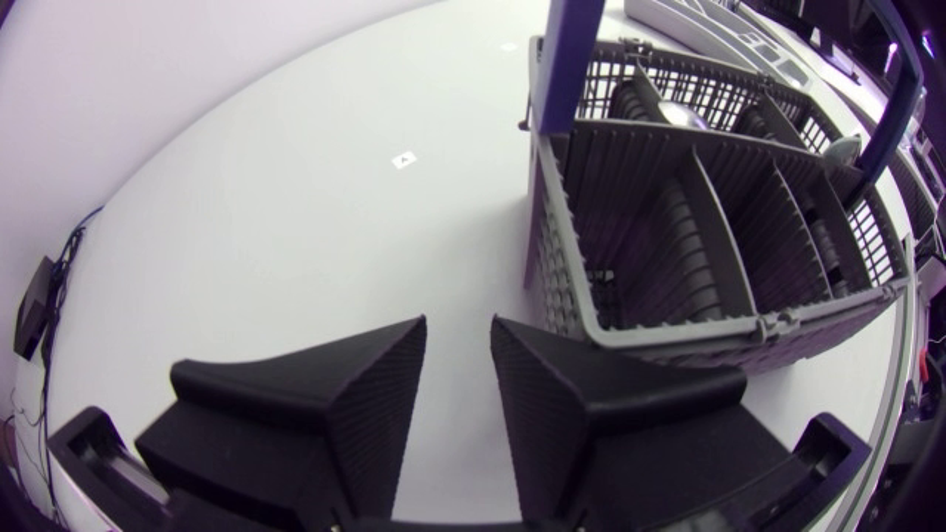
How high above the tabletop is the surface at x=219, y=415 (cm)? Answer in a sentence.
Relative to the tabletop, the height of the surface at x=219, y=415 is 14.6 centimeters.

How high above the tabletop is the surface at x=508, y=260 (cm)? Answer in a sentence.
Measured up from the tabletop, the surface at x=508, y=260 is at 0.0 centimeters.

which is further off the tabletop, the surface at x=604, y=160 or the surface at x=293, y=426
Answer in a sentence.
The one that's higher is the surface at x=293, y=426.

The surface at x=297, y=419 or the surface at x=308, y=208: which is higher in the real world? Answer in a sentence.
The one that's higher is the surface at x=297, y=419.

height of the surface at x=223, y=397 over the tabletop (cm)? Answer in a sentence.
The surface at x=223, y=397 is 14.8 centimeters above the tabletop.

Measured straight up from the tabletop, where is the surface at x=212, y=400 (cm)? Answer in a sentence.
The surface at x=212, y=400 is 14.7 centimeters above the tabletop.

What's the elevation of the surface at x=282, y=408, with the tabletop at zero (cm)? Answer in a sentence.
Relative to the tabletop, the height of the surface at x=282, y=408 is 14.7 centimeters.

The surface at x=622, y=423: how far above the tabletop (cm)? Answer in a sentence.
Measured up from the tabletop, the surface at x=622, y=423 is at 14.0 centimeters.

